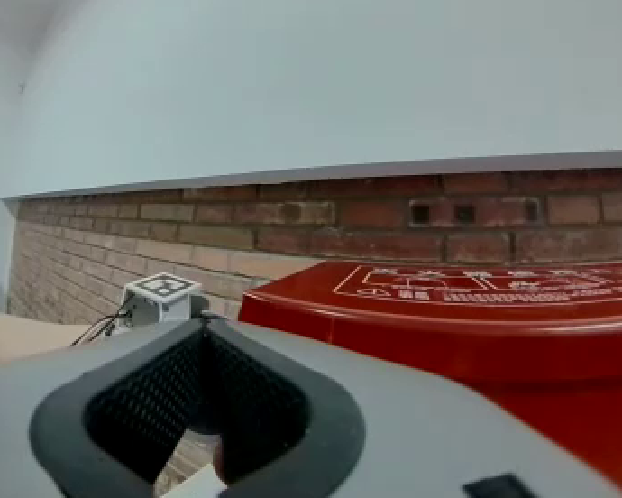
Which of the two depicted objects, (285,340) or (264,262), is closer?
(285,340)

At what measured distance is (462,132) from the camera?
350mm

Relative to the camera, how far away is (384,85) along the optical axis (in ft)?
1.22

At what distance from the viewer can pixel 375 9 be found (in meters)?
0.36

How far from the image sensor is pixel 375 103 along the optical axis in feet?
1.24

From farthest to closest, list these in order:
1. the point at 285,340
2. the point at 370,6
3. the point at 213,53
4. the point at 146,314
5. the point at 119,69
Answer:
the point at 119,69
the point at 213,53
the point at 370,6
the point at 146,314
the point at 285,340

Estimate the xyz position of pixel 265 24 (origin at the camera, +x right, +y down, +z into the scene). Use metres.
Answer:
(-0.057, -0.429, 0.417)

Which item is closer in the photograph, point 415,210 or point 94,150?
point 415,210

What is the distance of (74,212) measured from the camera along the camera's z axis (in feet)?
2.85

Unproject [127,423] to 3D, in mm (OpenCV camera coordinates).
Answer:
(-48, 56, 66)

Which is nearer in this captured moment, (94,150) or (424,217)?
(424,217)

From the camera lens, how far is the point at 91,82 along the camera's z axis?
0.62 m

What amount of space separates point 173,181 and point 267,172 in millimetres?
227

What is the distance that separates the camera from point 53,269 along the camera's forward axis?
36.40 inches

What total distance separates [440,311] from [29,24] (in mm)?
2795

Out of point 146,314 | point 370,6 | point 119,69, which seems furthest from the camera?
point 119,69

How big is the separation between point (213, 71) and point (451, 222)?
1.757 ft

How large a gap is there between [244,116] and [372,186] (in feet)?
0.89

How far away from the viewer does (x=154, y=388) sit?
0.08 meters

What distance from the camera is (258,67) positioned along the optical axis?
42.7 cm

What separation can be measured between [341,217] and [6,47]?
2574 millimetres

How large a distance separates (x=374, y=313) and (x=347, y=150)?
0.31m

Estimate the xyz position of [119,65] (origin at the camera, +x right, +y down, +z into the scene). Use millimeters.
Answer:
(-560, -555, 568)
